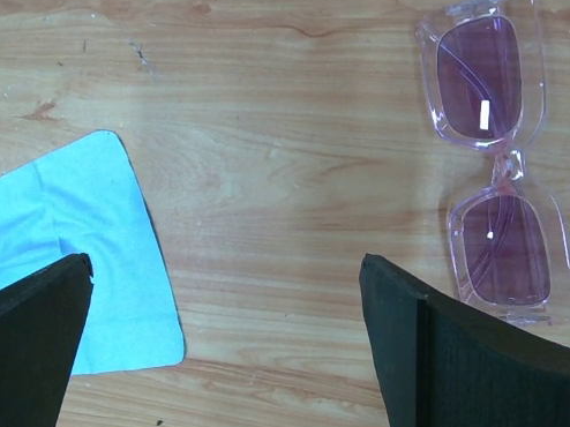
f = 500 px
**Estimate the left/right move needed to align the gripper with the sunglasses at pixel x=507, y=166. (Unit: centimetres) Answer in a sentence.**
Seen from the wrist camera, the sunglasses at pixel x=507, y=166 are offset from the fingertips by 12.9 cm to the right.

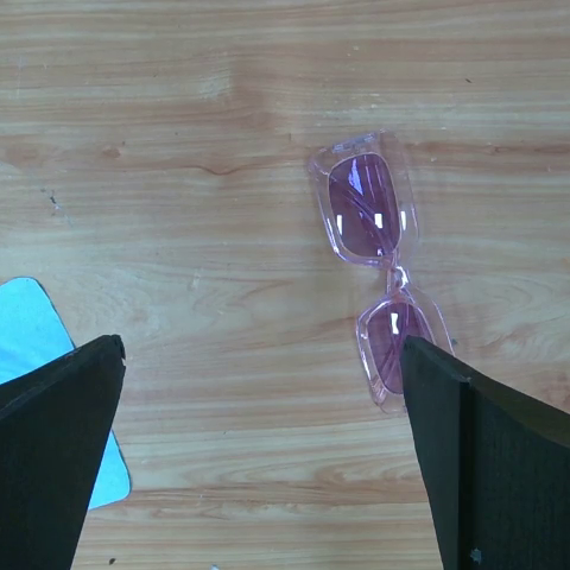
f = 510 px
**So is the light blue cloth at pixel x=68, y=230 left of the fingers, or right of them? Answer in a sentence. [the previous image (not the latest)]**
The side of the gripper that the light blue cloth at pixel x=68, y=230 is on is the left.

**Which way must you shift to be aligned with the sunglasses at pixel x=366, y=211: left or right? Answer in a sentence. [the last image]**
To grasp the sunglasses at pixel x=366, y=211, the jaws have to slide right.

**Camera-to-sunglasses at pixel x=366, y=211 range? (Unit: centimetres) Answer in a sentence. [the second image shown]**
The sunglasses at pixel x=366, y=211 sit 27.6 cm from the camera.

